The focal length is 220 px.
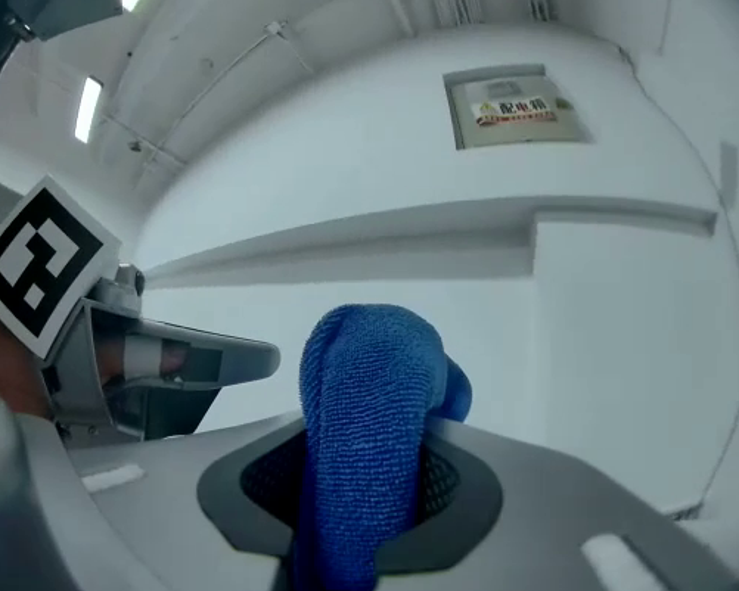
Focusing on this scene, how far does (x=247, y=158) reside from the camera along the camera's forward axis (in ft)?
4.063

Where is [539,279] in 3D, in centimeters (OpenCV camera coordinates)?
(44.2, -4.4, 50.5)

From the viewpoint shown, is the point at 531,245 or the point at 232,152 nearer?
the point at 531,245

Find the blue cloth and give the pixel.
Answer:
[368,414]

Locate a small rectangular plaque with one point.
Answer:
(517, 106)

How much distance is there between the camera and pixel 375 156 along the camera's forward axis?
0.720m

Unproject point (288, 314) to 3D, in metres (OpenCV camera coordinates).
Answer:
(-0.338, 0.079, 0.893)

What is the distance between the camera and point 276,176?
967 millimetres

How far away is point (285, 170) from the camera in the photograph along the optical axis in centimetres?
94.9

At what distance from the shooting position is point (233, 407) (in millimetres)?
886

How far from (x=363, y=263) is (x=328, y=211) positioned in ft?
0.727

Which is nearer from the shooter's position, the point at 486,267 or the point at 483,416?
the point at 483,416

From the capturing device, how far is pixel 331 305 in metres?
0.816

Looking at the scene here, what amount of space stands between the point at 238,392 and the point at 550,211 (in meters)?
1.353

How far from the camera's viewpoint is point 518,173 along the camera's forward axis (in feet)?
1.617

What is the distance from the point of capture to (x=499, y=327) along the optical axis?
1.876 feet

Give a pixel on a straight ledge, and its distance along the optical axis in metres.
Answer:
[480, 233], 0.657 metres

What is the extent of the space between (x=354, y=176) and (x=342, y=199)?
10.3cm

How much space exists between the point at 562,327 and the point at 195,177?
2.885m

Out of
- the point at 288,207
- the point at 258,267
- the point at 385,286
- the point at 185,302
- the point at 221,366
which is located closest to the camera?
the point at 221,366
